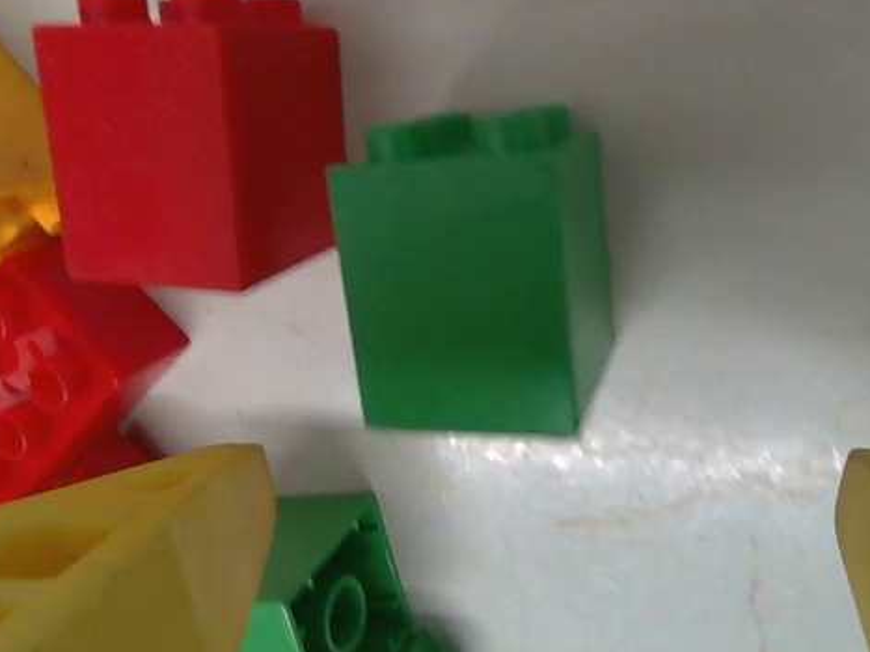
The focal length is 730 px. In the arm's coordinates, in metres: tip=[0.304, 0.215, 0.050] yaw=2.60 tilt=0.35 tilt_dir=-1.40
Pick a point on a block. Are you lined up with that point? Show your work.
Block: pixel (468, 220)
Where the gripper would land: (603, 374)
Error right in the image: about -0.012 m
Error up in the image: about 0.034 m
Image right, in the arm's axes = (cos(yaw), sin(yaw)) = (cos(2.60), sin(2.60)) = (-0.857, 0.516)
Image up, in the arm's axes = (-sin(yaw), cos(yaw)) = (-0.516, -0.857)
Move = error right * image right + error up * image up = -0.012 * (-0.857, 0.516) + 0.034 * (-0.516, -0.857) = (-0.007, -0.035) m
Target = tip + move = (0.304, 0.215) + (-0.007, -0.035) = (0.297, 0.180) m
Length of the move = sqrt((-0.007)^2 + (-0.035)^2) = 0.036 m
Lined up (within 0.02 m)? 0.036 >= 0.02, so no
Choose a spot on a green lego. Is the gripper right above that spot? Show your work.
Green lego: pixel (332, 611)
Where the gripper would land: (603, 374)
Error right in the image: about -0.048 m
Error up in the image: about -0.046 m
Image right, in the arm's axes = (cos(yaw), sin(yaw)) = (cos(2.60), sin(2.60)) = (-0.857, 0.516)
Image up, in the arm's axes = (-sin(yaw), cos(yaw)) = (-0.516, -0.857)
Move = error right * image right + error up * image up = -0.048 * (-0.857, 0.516) + (-0.046) * (-0.516, -0.857) = (0.065, 0.015) m
Target = tip + move = (0.304, 0.215) + (0.065, 0.015) = (0.369, 0.230) m
Length of the move = sqrt(0.065^2 + 0.015^2) = 0.067 m
Lined up (within 0.02 m)? 0.067 >= 0.02, so no
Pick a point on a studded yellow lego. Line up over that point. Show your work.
Studded yellow lego: pixel (4, 198)
Where the gripper would land: (603, 374)
Error right in the image: about -0.101 m
Error up in the image: about 0.032 m
Image right, in the arm's axes = (cos(yaw), sin(yaw)) = (cos(2.60), sin(2.60)) = (-0.857, 0.516)
Image up, in the arm's axes = (-sin(yaw), cos(yaw)) = (-0.516, -0.857)
Move = error right * image right + error up * image up = -0.101 * (-0.857, 0.516) + 0.032 * (-0.516, -0.857) = (0.070, -0.080) m
Target = tip + move = (0.304, 0.215) + (0.070, -0.080) = (0.374, 0.135) m
Length of the move = sqrt(0.070^2 + (-0.080)^2) = 0.106 m
Lined up to begin with (within 0.02 m)? 0.106 >= 0.02, so no
